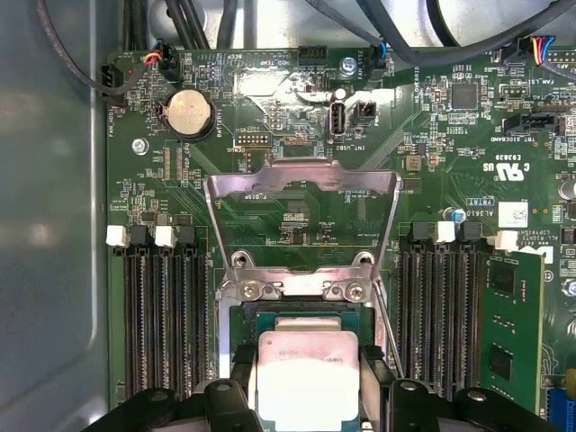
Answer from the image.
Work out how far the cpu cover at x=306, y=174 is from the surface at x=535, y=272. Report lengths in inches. about 3.7 inches
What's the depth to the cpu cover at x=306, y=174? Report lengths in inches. about 6.2 inches
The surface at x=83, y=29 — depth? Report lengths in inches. about 5.9 inches
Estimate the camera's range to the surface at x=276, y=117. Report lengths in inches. about 6.3 inches
